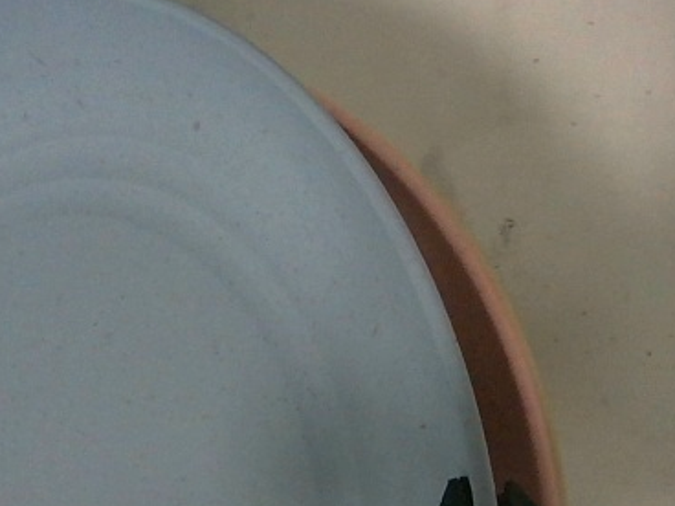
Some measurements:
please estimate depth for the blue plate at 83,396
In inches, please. Approximately 5.9 inches
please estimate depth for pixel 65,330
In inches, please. Approximately 6.1 inches
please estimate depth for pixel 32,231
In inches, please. Approximately 6.5 inches
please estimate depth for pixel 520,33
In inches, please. Approximately 7.0 inches
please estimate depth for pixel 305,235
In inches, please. Approximately 5.1 inches
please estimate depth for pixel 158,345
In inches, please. Approximately 5.7 inches
